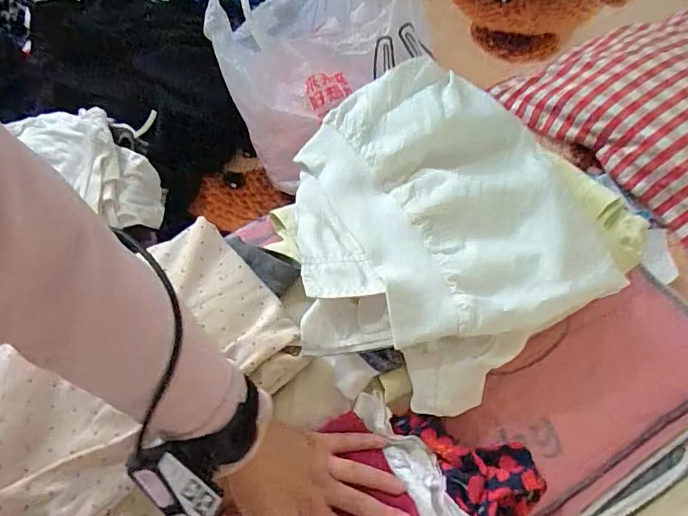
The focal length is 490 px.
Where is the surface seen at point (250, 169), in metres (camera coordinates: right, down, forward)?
(-0.139, -0.132, 0.732)

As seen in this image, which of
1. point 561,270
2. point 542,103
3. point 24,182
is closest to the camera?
point 24,182

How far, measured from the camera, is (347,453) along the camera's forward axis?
0.447 metres

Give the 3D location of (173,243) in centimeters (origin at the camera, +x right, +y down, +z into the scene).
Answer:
(-17.2, -1.5, 49.6)

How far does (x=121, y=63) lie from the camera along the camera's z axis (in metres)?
0.728

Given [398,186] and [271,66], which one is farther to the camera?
[271,66]

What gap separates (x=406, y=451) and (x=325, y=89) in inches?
16.52

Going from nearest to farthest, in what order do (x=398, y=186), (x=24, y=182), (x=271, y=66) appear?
(x=24, y=182), (x=398, y=186), (x=271, y=66)

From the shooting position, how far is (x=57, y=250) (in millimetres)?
261

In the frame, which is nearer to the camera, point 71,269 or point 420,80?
point 71,269

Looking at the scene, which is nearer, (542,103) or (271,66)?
(271,66)

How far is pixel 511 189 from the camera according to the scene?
462 mm

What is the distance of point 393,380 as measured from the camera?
1.479 feet

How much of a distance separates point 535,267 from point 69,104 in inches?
26.68

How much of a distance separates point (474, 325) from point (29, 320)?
1.020 ft

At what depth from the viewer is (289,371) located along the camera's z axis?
1.514ft

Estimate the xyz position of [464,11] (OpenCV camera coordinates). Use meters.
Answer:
(0.208, -0.428, 0.852)

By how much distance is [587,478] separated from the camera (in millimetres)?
454

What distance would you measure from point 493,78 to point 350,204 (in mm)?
425

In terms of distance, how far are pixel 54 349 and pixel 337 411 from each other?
267 millimetres

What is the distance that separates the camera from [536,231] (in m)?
0.444

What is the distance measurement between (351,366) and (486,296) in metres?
0.138

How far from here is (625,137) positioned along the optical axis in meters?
0.624
